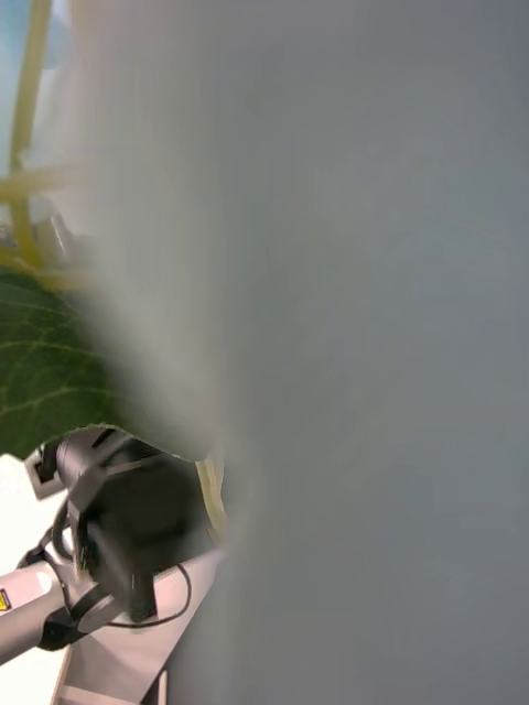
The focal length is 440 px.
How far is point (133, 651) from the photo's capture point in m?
2.792

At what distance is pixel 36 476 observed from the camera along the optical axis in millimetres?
371
